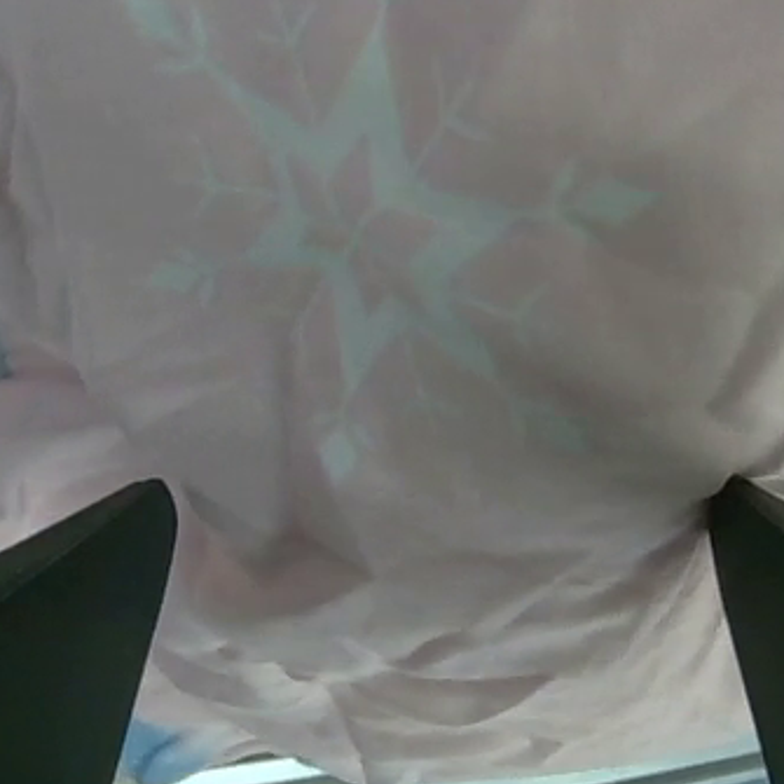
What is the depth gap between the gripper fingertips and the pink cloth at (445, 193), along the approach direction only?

Roughly 2.5 cm.

